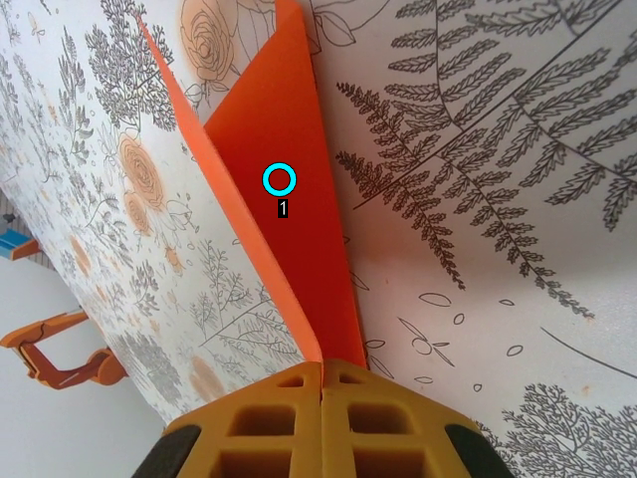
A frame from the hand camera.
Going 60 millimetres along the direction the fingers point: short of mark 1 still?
nope
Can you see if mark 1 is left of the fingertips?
yep
